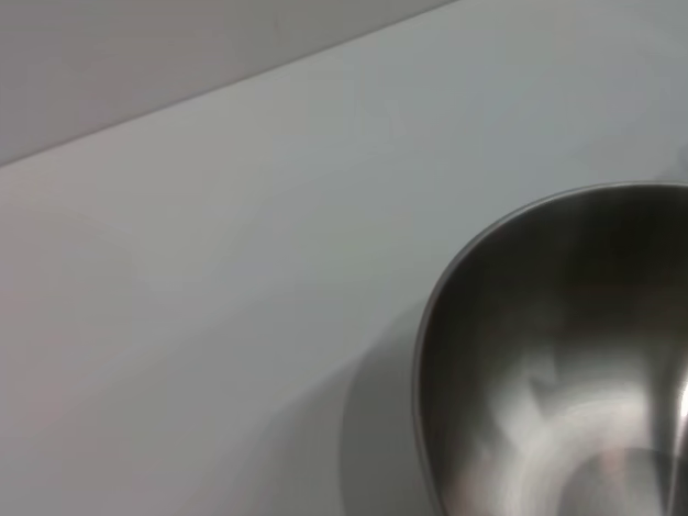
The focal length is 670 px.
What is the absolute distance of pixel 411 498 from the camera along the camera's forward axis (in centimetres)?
27.2

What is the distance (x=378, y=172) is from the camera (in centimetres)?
41.9

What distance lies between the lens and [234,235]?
1.235 feet

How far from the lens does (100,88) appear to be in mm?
424

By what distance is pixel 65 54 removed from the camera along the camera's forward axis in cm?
39.6

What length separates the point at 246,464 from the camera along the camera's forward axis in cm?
28.1

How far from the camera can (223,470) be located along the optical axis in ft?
0.915

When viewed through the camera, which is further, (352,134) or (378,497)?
(352,134)

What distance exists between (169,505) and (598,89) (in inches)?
15.95

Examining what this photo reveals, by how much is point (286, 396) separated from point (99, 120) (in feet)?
0.797

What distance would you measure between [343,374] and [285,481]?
0.058 meters

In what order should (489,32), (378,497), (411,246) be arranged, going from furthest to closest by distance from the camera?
(489,32) → (411,246) → (378,497)

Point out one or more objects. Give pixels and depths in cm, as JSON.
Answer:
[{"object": "bowl", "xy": [563, 357], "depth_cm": 29.4}, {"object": "worktop", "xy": [210, 270], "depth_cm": 35.7}]

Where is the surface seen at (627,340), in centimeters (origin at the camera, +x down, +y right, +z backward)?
(3.7, 12.4, -29.8)

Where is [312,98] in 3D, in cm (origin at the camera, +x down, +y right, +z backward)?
(-11.3, -2.2, -47.5)

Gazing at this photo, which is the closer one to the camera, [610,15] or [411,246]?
[411,246]

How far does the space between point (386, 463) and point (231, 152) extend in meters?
0.232

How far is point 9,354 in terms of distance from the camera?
0.316 meters
